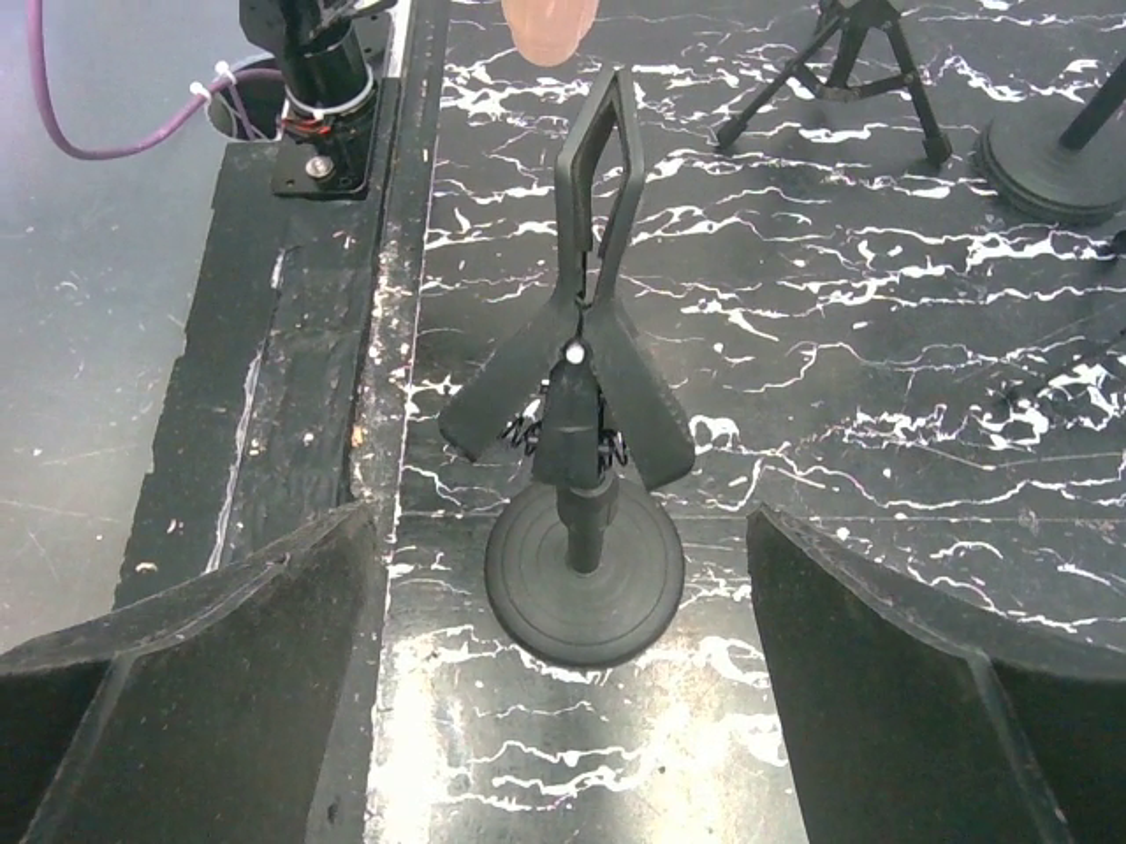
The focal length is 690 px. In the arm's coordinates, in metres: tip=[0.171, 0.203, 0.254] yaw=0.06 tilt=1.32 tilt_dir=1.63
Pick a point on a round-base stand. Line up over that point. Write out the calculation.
Round-base stand: at (595, 619)
Going straight down, the gripper lands at: (561, 662)
Offset right in the picture ≈ 0.017 m
Offset up in the picture ≈ 0.021 m
Picture right, in the arm's axes = (cos(yaw), sin(yaw)) = (cos(0.06), sin(0.06)) = (0.998, 0.060)
Picture up, in the arm's axes = (-sin(yaw), cos(yaw)) = (-0.060, 0.998)
Move = offset right × picture right + offset up × picture up = 0.017 × (0.998, 0.060) + 0.021 × (-0.060, 0.998) = (0.016, 0.022) m
Target = tip + move = (0.171, 0.203) + (0.016, 0.022) = (0.187, 0.225) m
Length of the move = √(0.016² + 0.022²) = 0.027 m
Lined up before moving (within 0.02 m)? 0.027 ≥ 0.02, so no
